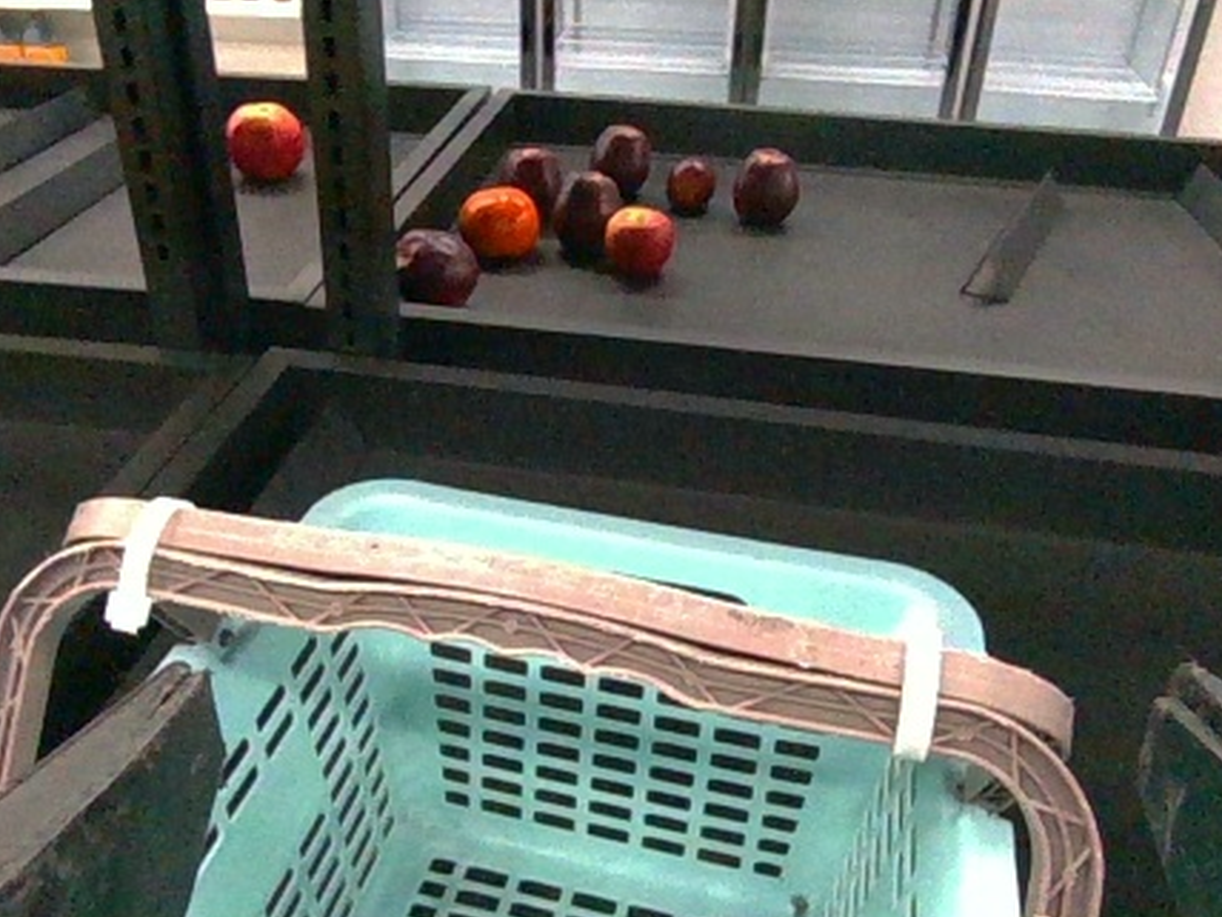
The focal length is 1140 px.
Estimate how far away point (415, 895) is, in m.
0.557
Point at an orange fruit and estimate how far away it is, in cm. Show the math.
Location: (501, 221)
Edge pixels: (458, 225), (541, 225)
Size in pixels = 541 - 458 = 83 px
True size ≈ 9.2 cm
Depth = focal length · true size / size in pixels = 1140 · 9.2 / 83 = 126.4 cm
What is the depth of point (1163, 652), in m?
0.723
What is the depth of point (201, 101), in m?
0.865
